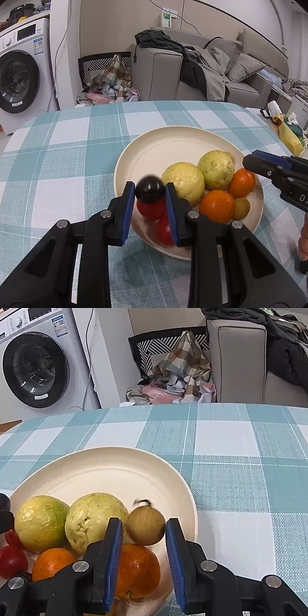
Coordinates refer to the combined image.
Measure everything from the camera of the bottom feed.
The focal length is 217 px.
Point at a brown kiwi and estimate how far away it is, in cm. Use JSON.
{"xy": [145, 524], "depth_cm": 11.6}
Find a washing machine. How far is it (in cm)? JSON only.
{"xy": [34, 367], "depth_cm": 118.2}
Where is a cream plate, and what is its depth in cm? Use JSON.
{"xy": [105, 469], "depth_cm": 23.4}
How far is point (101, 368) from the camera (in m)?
1.027
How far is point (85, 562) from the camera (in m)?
0.080
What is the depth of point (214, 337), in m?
0.694
